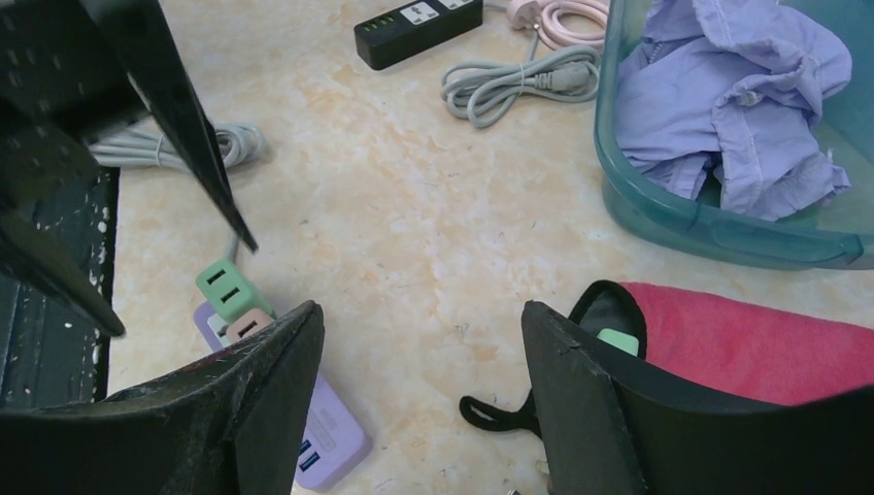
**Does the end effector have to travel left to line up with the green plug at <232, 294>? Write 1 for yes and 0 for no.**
1

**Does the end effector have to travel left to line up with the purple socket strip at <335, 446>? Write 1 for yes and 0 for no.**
1

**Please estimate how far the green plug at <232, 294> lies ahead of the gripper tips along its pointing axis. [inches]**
3.2 in ahead.

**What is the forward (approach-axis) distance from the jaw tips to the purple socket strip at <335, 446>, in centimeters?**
The purple socket strip at <335, 446> is 0.5 cm ahead.

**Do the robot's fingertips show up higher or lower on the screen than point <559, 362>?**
In the camera image, the robot's fingertips appear higher than point <559, 362>.

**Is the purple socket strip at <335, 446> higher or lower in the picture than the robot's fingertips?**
In the picture, the purple socket strip at <335, 446> appears lower than the robot's fingertips.

